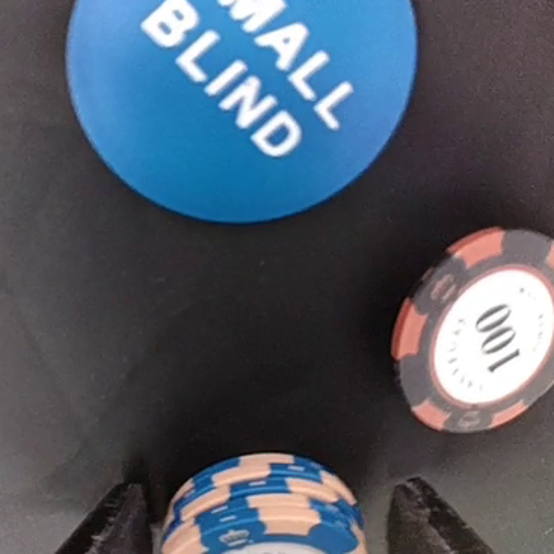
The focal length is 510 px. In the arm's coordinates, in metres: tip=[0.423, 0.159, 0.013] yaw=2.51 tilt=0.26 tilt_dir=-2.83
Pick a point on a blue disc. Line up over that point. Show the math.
Blue disc: at (240, 64)
Going straight down, the gripper lands at: (269, 505)
Gap right in the picture ≈ -0.004 m
Gap up in the picture ≈ 0.080 m
Picture right, in the arm's axes = (cos(yaw), sin(yaw)) = (cos(2.51), sin(2.51)) = (-0.807, 0.590)
Picture up, in the arm's axes = (-sin(yaw), cos(yaw)) = (-0.590, -0.807)
Move = gap right × picture right + gap up × picture up = -0.004 × (-0.807, 0.590) + 0.080 × (-0.590, -0.807) = (-0.044, -0.067) m
Target = tip + move = (0.423, 0.159) + (-0.044, -0.067) = (0.379, 0.092) m
Length of the move = √((-0.044)² + (-0.067)²) = 0.080 m
Lined up already (within 0.02 m)? 0.080 ≥ 0.02, so no
